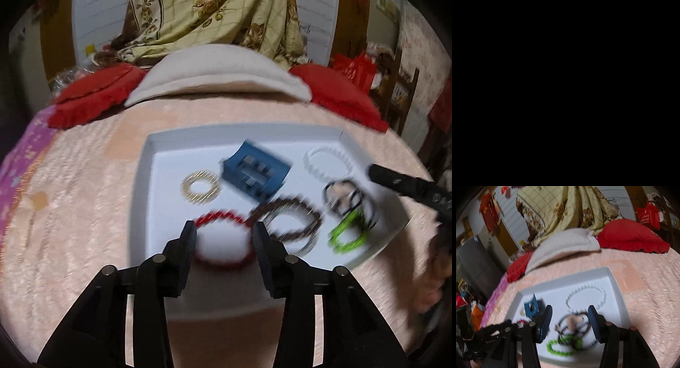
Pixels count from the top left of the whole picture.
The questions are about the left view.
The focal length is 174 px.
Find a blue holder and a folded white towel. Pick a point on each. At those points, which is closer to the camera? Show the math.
Blue holder: at (256, 171), depth ≈ 18.1 cm
Folded white towel: at (215, 73), depth ≈ 32.1 cm
Depths: 18.1 < 32.1
Closer: blue holder
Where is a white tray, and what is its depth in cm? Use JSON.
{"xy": [153, 176], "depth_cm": 20.3}
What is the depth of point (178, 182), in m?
0.20
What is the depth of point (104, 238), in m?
0.14
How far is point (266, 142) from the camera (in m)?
0.25
